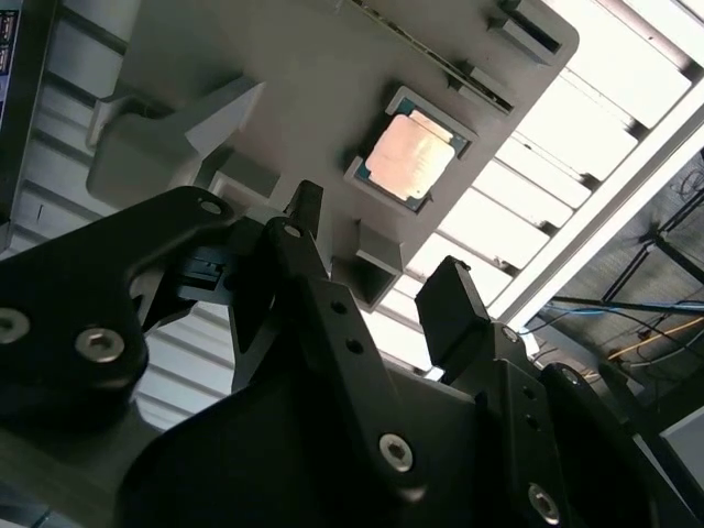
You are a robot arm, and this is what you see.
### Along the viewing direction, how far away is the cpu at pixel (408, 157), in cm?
Close to 25.9 cm.

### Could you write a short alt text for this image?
Black gripper fingers near a grey plate holding a shiny chip-like square.

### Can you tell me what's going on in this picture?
A black robotic gripper is seen close up in front of a grey panel that holds a small chip-like square with a shiny, copper-toned face, with slatted surfaces and loose cables beyond.

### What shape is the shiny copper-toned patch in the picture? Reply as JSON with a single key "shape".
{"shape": "roughly square with rounded corners"}

